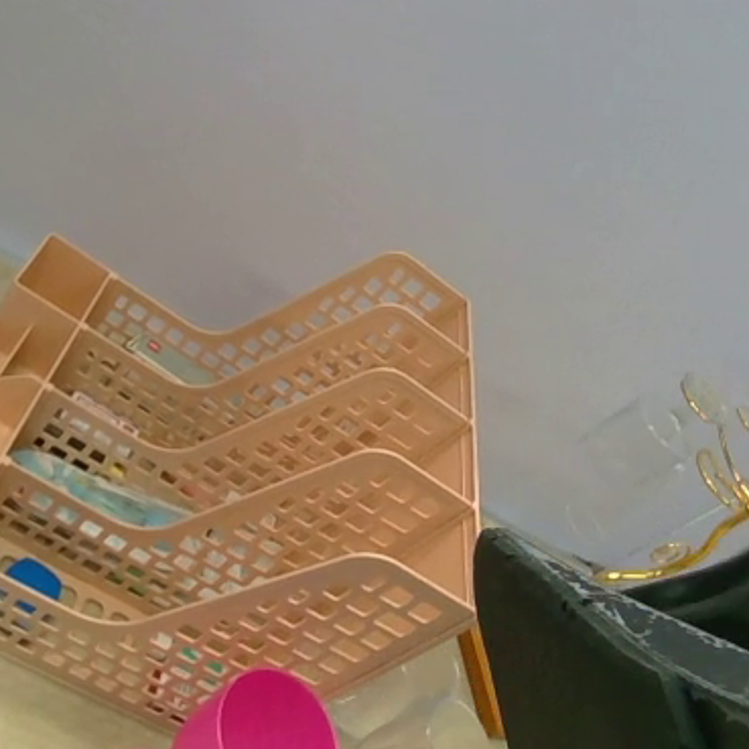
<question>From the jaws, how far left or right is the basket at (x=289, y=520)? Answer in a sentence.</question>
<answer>The side-to-side move that centers the gripper on the basket at (x=289, y=520) is 0.020 meters right.</answer>
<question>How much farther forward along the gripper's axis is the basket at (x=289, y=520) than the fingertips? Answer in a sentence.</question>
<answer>The forward distance from the fingertips along the approach axis to the basket at (x=289, y=520) is 0.222 meters.</answer>
